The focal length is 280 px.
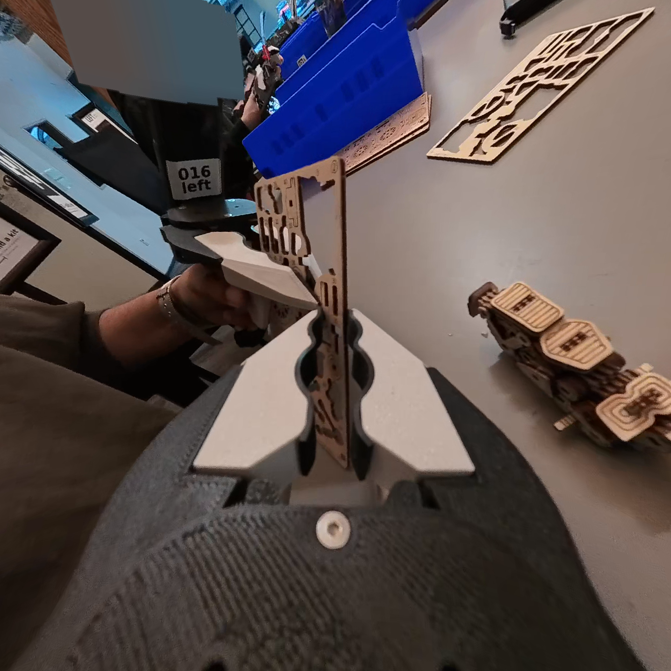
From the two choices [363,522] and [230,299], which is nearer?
[363,522]

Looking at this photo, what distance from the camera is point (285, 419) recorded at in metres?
0.07

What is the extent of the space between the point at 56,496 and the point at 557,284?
33.5 centimetres

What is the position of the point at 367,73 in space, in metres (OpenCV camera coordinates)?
(0.043, -0.347, 0.372)

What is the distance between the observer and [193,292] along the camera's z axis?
0.25 meters

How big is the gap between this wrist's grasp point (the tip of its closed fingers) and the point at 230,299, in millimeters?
105

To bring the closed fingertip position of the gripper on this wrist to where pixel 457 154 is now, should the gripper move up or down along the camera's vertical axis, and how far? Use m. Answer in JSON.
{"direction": "up", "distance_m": 0.162}

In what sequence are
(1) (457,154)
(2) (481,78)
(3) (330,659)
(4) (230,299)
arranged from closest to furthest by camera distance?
1. (3) (330,659)
2. (4) (230,299)
3. (1) (457,154)
4. (2) (481,78)

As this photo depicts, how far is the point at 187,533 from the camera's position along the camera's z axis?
1.94 inches

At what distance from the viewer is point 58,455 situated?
0.20 metres

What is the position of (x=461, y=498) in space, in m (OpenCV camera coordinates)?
(0.026, 0.034, 0.058)

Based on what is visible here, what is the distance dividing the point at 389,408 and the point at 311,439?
0.02 metres

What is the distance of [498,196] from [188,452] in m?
0.26

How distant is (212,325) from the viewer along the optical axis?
0.29 m

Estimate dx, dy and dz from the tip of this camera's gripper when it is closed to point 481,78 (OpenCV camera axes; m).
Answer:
(0.171, -0.286, 0.177)

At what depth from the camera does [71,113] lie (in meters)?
3.90

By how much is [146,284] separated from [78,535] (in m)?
3.22

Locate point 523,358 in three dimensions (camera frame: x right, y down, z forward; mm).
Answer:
(93, 12, 139)

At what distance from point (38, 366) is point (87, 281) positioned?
9.176 ft

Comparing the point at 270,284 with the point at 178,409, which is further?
the point at 178,409

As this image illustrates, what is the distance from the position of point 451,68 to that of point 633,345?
462mm

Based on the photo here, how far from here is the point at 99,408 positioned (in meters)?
0.25

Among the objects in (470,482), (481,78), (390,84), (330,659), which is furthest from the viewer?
(390,84)

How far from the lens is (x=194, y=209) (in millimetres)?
215

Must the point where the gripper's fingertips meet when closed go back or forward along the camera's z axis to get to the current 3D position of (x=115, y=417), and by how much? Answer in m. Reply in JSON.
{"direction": "forward", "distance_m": 0.099}

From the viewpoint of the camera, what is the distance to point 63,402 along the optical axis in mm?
229

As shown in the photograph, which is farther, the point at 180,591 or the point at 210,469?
the point at 210,469
